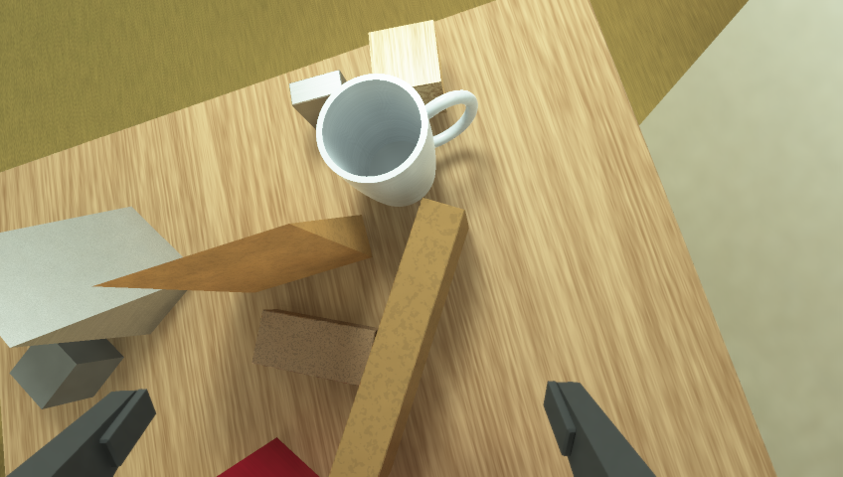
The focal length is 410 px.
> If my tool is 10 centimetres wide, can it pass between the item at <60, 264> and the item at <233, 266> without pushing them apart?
no
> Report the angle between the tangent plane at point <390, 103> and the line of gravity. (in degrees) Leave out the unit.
2
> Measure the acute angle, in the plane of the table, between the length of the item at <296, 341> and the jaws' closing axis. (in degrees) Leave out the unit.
10
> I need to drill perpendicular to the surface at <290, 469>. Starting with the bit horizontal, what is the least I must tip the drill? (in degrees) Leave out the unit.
0
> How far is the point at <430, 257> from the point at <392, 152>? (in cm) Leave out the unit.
14
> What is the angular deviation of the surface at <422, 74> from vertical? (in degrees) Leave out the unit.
90
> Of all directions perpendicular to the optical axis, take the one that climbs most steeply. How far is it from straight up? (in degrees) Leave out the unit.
78
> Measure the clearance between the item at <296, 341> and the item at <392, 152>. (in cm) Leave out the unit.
11
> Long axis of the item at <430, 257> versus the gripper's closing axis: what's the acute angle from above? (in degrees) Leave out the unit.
71
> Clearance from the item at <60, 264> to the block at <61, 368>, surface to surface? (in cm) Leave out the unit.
3
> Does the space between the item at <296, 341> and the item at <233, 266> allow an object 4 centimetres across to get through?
no
